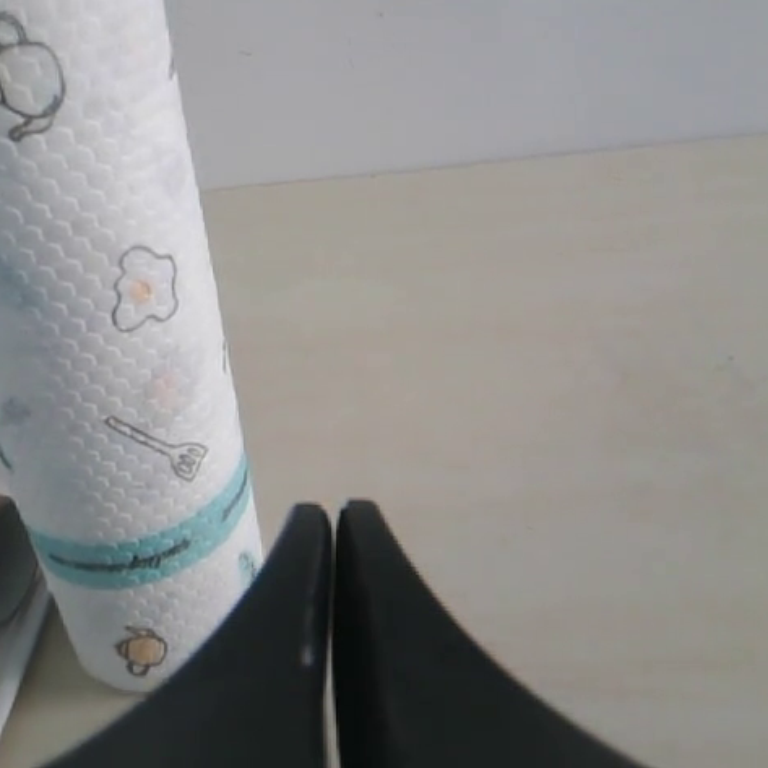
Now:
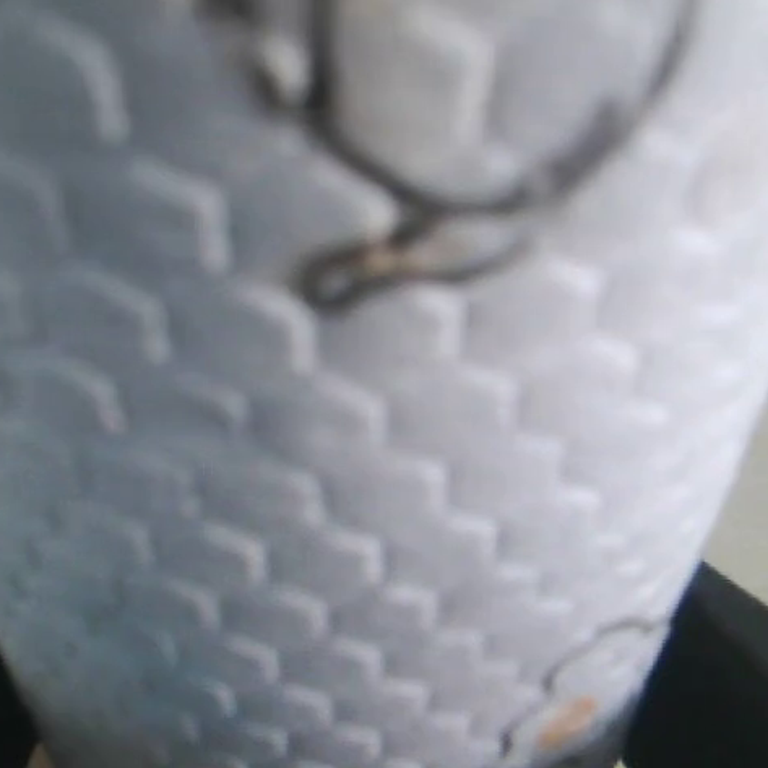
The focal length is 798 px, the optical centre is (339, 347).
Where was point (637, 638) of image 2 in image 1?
[156, 262]
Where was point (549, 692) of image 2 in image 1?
[123, 270]
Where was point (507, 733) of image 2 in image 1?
[115, 286]
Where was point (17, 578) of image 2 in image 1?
out of view
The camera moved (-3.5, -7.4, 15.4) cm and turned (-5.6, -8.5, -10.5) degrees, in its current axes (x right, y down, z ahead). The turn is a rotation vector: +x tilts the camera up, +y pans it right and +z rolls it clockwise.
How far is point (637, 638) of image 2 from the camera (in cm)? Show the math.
Match in image 1: (156, 262)
Lens distortion: small
Without the rotation = (156, 262) rotated by (5.6, 8.5, 10.5) degrees = (300, 164)
Parallax in y = 164 - 638 = -474 px
Pixels from centre = 164 - 347 = -183 px
Depth = (focal length * move down - pixels from centre * move ahead) / parallax = (798 * (-7.4) - (-183) * 15.4) / (-474) = (-5905.2 - (-2818.2)) / (-474) = -3087 / (-474) = 6.5 cm
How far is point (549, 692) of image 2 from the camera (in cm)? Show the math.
Match in image 1: (123, 270)
Lens distortion: small
Without the rotation = (123, 270) rotated by (5.6, 8.5, 10.5) degrees = (267, 167)
Parallax in y = 167 - 692 = -525 px
Pixels from centre = 167 - 347 = -180 px
Depth = (focal length * move down - pixels from centre * move ahead) / parallax = (798 * (-7.4) - (-180) * 15.4) / (-525) = (-5905.2 - (-2772)) / (-525) = -3133.2 / (-525) = 6.0 cm
